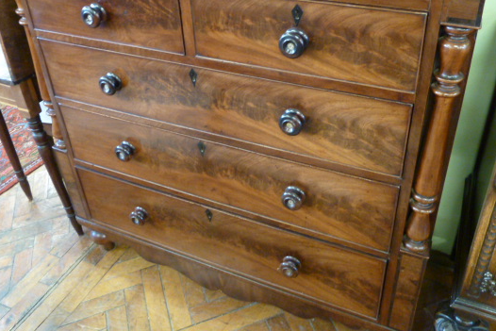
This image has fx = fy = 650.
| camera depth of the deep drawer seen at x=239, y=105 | 1.6 m |
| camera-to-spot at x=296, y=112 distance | 1.5 m |
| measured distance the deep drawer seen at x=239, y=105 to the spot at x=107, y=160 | 0.6 m |
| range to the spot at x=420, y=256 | 1.6 m |
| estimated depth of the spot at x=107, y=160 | 1.9 m |
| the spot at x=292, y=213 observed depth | 1.7 m |
